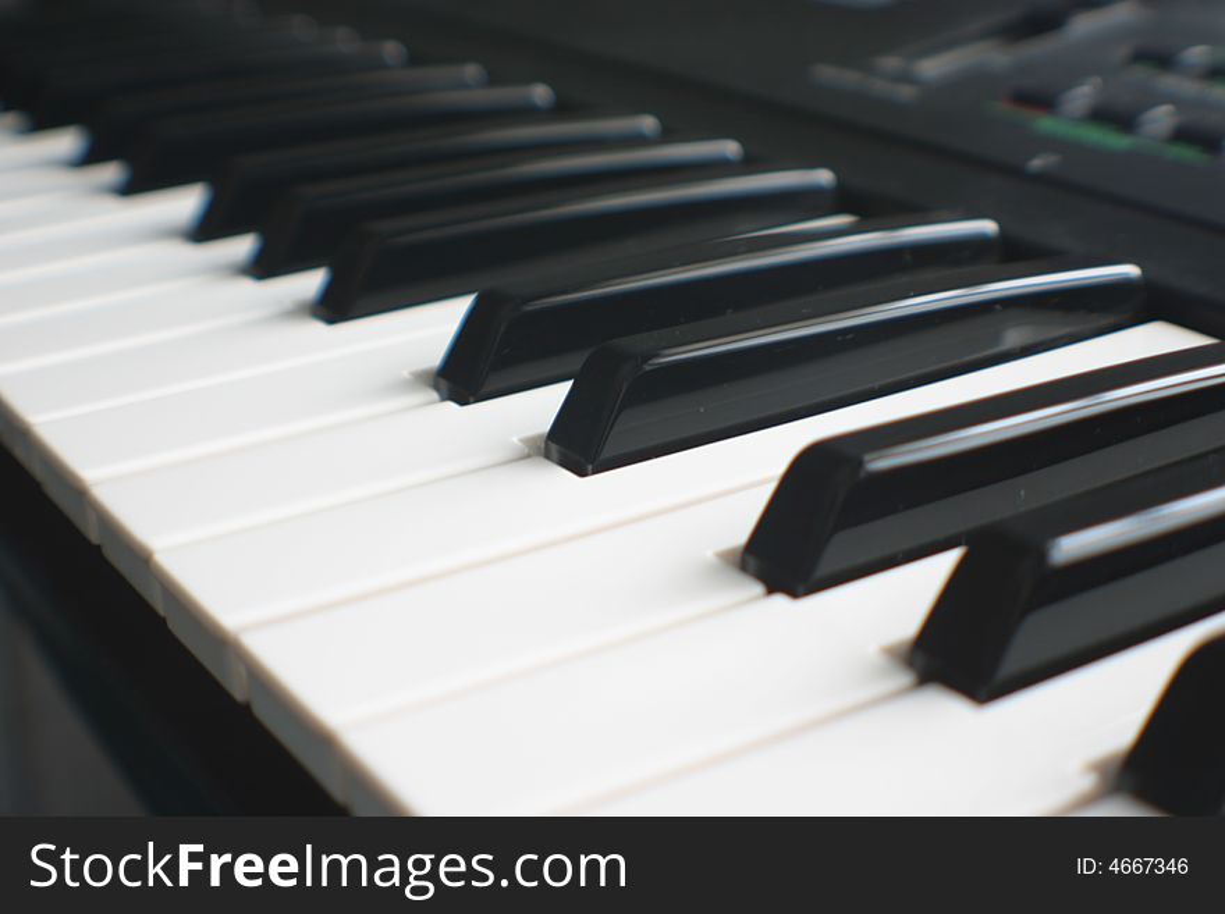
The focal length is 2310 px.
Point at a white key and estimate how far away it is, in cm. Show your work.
Location: (538, 500)
Opposite edges: (170, 591), (1197, 341)
Size in the image = sqrt((1197 - 170)**2 + (591 - 341)**2) = 1057 px
Actual size ~ 12.1 cm
Depth = focal length * actual size / size in the image = 2310 * 12.1 / 1057 = 26.4 cm
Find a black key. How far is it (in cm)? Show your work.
Location: (824, 355)
Opposite edges: (549, 430), (1137, 276)
Size in the image = sqrt((1137 - 549)**2 + (430 - 276)**2) = 608 px
Actual size ~ 7.7 cm
Depth = focal length * actual size / size in the image = 2310 * 7.7 / 608 = 29.3 cm
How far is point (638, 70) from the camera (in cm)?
42.7
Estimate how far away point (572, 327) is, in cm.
30.5
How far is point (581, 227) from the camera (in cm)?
34.6
